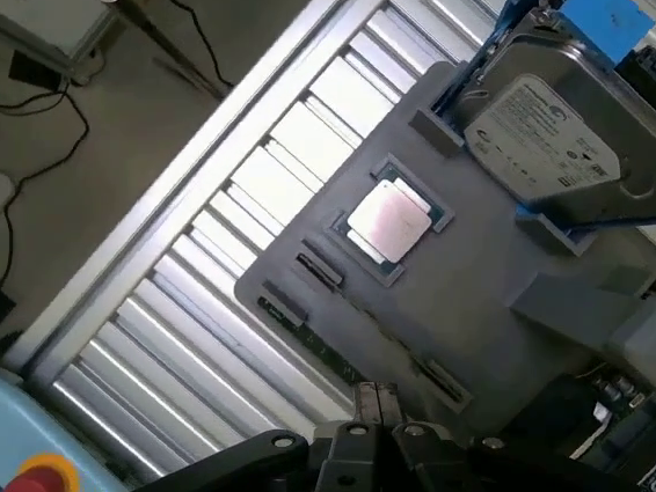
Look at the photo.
<question>Say the depth of the surface at [609, 255].</question>
<answer>Roughly 11.5 in.</answer>
<question>At what distance from the camera does the grey fixture at pixel [469, 309] appear?</question>
<answer>11.7 in, roughly.</answer>
<question>Estimate, in the real 3D scene, the distance from the grey fixture at pixel [469, 309] to the surface at [609, 255].</question>
<answer>About 3.9 in, straight-line.</answer>
<question>Please tell me the depth of the surface at [544, 390] as seen from the camera.</question>
<answer>Approximately 10.7 in.</answer>
<question>please estimate depth for the surface at [418, 191]</question>
<answer>About 11.3 in.</answer>
